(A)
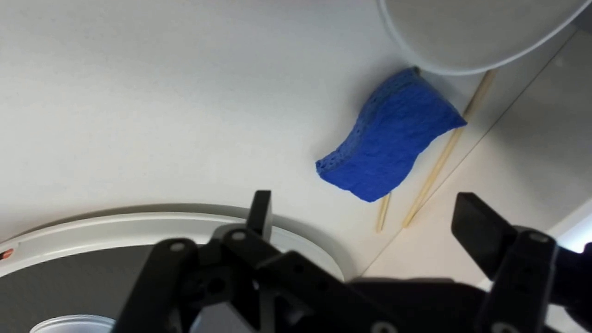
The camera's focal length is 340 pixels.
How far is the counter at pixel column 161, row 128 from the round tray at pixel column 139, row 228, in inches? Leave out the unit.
3.6
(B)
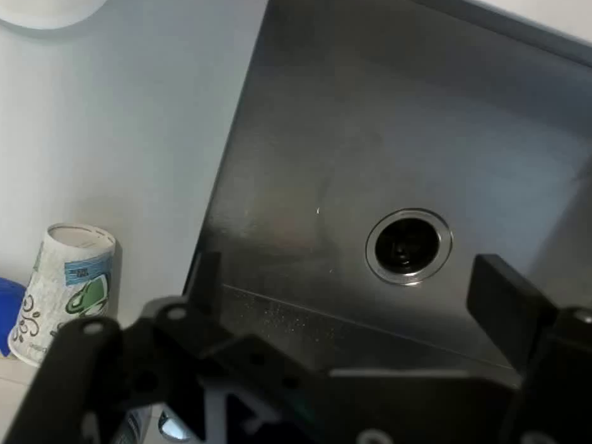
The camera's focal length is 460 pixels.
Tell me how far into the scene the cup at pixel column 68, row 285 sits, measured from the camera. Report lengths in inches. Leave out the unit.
15.1
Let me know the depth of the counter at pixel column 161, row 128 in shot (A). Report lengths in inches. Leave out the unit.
9.9
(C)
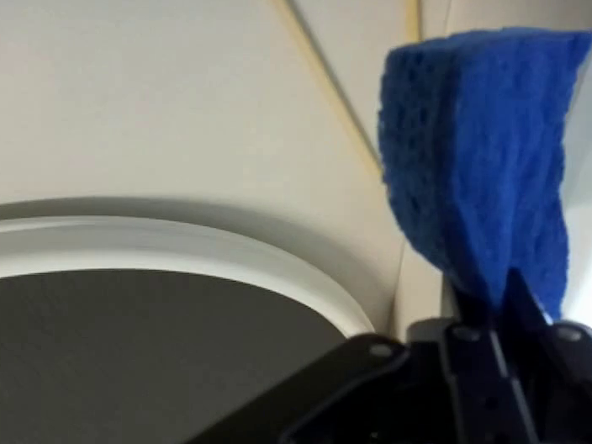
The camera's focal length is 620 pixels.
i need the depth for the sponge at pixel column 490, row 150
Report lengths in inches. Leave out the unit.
5.4
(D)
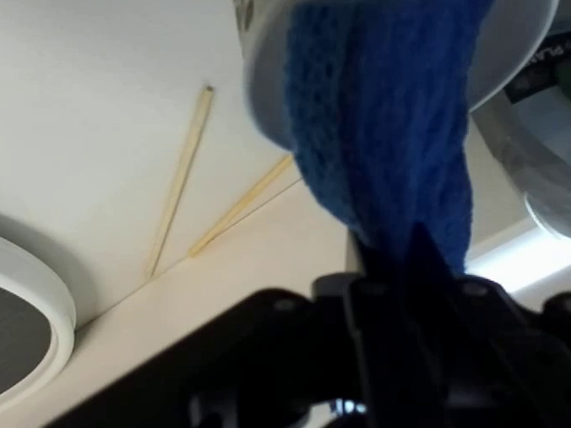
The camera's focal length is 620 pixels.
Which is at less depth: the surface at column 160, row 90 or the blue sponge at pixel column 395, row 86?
blue sponge at pixel column 395, row 86
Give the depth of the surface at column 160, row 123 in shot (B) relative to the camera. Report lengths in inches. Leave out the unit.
15.7
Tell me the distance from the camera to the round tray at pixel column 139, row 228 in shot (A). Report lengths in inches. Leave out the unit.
11.1
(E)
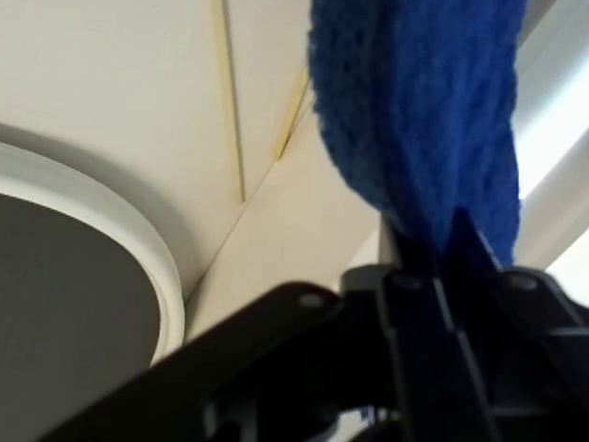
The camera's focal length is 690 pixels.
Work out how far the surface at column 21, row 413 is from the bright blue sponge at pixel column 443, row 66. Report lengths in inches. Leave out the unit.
19.3
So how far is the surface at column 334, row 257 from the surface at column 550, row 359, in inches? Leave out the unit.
12.8
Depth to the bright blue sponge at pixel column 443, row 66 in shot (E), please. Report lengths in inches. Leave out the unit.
5.5
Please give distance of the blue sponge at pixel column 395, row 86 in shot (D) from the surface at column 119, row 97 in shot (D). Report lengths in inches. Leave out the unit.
8.1
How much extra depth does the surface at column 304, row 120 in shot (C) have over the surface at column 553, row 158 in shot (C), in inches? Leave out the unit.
7.0
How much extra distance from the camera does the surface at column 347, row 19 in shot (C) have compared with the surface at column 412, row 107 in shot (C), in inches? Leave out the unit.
6.2
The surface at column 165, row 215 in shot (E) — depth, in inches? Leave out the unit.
18.5
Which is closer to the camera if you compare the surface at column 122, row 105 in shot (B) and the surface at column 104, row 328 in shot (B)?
surface at column 104, row 328 in shot (B)
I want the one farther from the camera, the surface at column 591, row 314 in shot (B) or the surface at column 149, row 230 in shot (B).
surface at column 149, row 230 in shot (B)
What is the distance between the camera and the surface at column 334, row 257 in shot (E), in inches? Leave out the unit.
16.7
